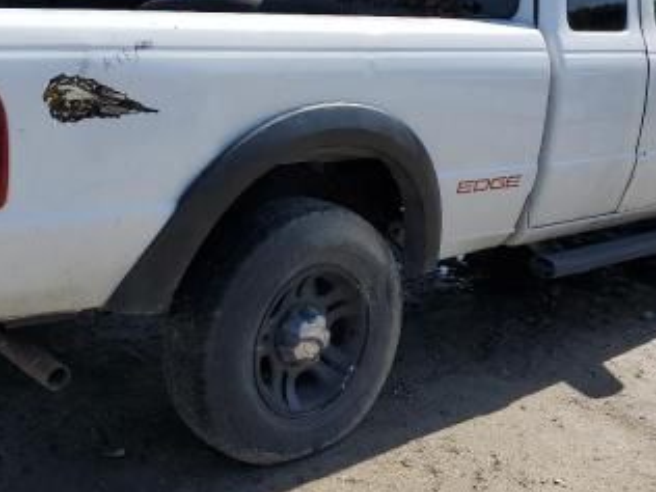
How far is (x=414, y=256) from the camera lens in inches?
153

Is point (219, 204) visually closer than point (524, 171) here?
Yes

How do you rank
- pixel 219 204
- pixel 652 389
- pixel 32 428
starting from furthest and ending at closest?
pixel 652 389
pixel 32 428
pixel 219 204

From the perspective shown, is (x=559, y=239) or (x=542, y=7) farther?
(x=559, y=239)

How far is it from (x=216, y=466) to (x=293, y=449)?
262 mm

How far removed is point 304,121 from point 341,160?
0.52 m

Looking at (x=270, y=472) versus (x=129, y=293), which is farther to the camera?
(x=270, y=472)

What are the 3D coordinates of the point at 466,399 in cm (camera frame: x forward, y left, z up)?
(432, -53, -59)

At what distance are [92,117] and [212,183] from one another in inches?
16.8

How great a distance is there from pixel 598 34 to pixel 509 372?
142 centimetres

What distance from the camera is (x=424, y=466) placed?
377 centimetres

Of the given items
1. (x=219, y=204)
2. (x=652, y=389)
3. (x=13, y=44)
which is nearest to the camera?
(x=13, y=44)

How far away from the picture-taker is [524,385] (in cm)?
449

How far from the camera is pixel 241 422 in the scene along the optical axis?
3475mm

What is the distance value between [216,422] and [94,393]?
2.99 feet

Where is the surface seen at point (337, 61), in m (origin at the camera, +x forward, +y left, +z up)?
(3.38, -0.03, 0.58)

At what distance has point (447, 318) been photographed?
5.16 metres

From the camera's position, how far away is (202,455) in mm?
3730

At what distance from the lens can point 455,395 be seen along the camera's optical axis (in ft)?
14.3

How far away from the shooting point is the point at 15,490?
345 cm

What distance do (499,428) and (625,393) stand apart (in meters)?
0.69

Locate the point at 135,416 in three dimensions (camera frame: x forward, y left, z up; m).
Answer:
(3.99, 0.70, -0.61)

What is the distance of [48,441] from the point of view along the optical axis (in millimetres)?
3772
